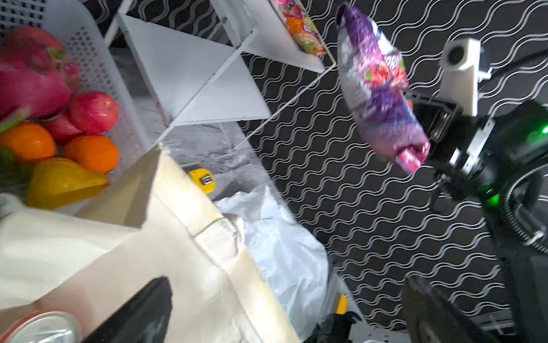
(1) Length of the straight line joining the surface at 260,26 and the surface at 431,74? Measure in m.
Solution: 0.420 m
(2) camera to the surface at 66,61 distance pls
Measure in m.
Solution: 0.349 m
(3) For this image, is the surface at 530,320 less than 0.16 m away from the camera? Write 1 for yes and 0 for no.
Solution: 0
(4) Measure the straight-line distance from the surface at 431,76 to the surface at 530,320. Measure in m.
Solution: 0.443 m
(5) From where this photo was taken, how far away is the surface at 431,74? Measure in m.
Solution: 0.536 m
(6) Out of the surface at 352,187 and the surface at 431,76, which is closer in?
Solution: the surface at 431,76
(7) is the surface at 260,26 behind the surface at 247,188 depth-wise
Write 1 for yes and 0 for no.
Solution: 0
